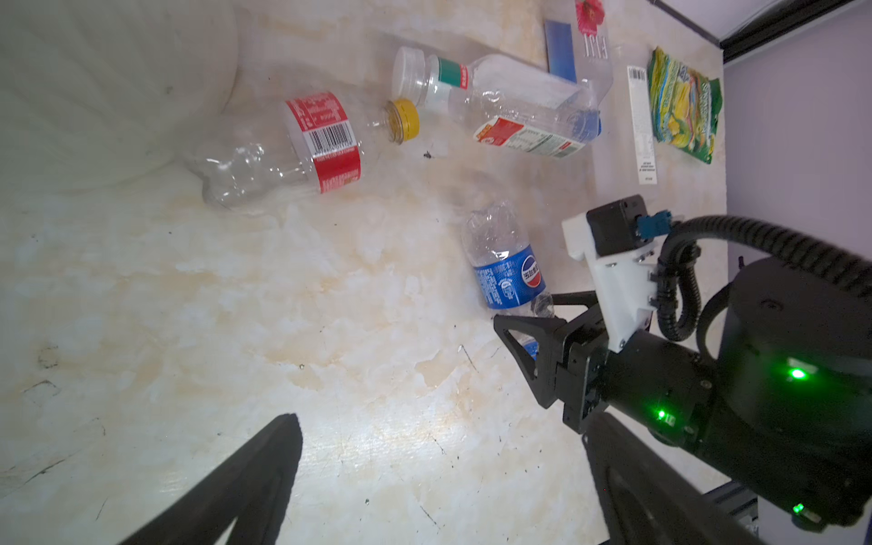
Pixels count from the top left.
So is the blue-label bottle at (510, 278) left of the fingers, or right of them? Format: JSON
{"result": "right"}
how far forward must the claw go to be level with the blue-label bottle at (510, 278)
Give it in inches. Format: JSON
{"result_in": 6.6}
